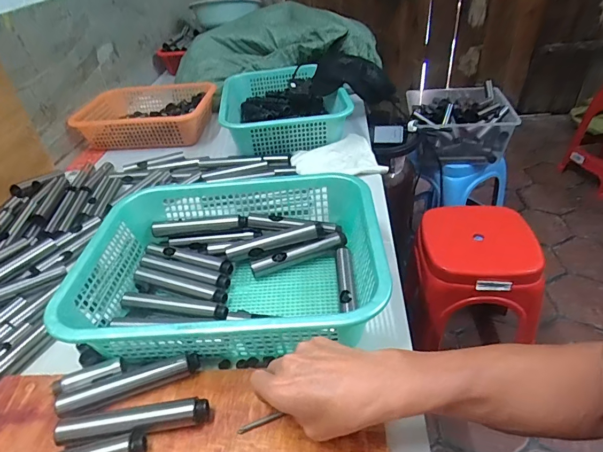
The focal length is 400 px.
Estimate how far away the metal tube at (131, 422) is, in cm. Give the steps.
Opposite edges: (53, 435), (209, 409)
True size: about 16.4 cm
Size in the image = sqrt((209 - 53)^2 + (435 - 409)^2) = 158 px
Depth = focal length * true size / size in the image = 400 * 16.4 / 158 = 41.5 cm
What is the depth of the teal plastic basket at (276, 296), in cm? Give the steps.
Opposite edges: (45, 307), (391, 279)
True size: about 47.2 cm
Size in the image = sqrt((391 - 45)^2 + (307 - 279)^2) = 347 px
Depth = focal length * true size / size in the image = 400 * 47.2 / 347 = 54.4 cm
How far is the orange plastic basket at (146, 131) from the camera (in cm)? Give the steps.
Opposite edges: (67, 121), (212, 113)
True size: about 39.1 cm
Size in the image = sqrt((212 - 67)^2 + (121 - 113)^2) = 145 px
Depth = focal length * true size / size in the image = 400 * 39.1 / 145 = 107.9 cm
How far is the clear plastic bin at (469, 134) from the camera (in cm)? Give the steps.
Opposite edges: (407, 124), (520, 124)
True size: about 36.8 cm
Size in the image = 520 - 407 = 113 px
Depth = focal length * true size / size in the image = 400 * 36.8 / 113 = 130.3 cm
